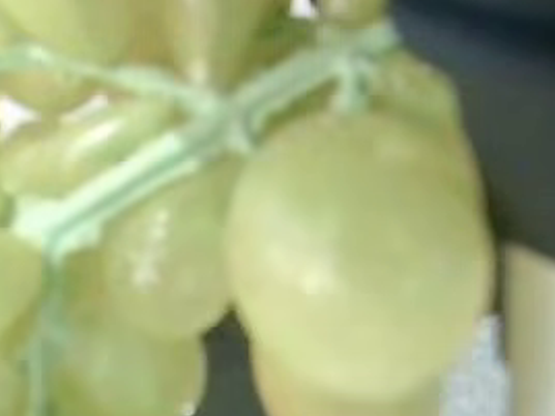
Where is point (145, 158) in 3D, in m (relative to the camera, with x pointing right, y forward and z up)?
(-0.020, 0.096, 0.007)

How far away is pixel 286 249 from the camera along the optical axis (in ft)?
0.254

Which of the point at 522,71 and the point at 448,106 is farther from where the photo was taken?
the point at 448,106

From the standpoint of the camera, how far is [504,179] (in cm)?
7.2

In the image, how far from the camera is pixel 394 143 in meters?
0.079

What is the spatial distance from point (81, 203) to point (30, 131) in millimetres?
17

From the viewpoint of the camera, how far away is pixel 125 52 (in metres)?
0.096

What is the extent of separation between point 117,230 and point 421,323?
0.046 metres

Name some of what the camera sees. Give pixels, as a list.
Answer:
- grapes (32, 255)

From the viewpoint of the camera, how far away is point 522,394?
0.265ft

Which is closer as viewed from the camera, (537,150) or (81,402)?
(537,150)

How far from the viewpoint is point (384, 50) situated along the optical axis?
0.089 metres

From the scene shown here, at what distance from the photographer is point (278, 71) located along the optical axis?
3.72 inches

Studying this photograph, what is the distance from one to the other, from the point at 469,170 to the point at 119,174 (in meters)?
0.050

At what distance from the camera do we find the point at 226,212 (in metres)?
0.094

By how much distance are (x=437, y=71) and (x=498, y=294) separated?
0.031m

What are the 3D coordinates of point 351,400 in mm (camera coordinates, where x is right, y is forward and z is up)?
(9, 84, -24)
